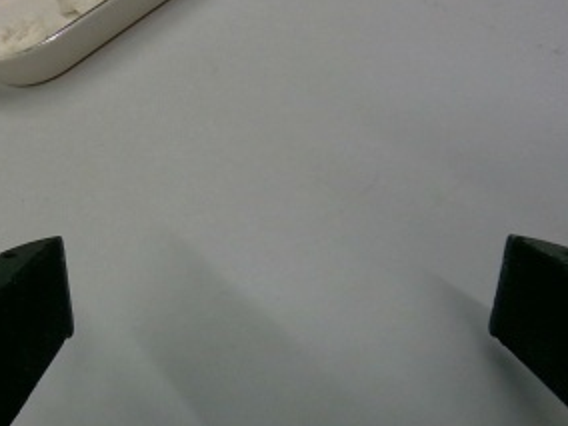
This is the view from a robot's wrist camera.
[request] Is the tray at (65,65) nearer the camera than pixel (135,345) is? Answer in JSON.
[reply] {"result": false}
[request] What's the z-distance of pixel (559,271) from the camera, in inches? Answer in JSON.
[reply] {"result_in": 3.0}
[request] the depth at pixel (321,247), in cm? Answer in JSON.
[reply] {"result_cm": 12.0}
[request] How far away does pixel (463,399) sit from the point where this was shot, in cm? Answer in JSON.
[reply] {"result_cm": 9.8}
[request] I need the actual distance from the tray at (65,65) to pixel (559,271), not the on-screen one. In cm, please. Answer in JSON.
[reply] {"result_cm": 17.8}
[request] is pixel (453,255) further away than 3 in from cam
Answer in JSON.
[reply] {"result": true}
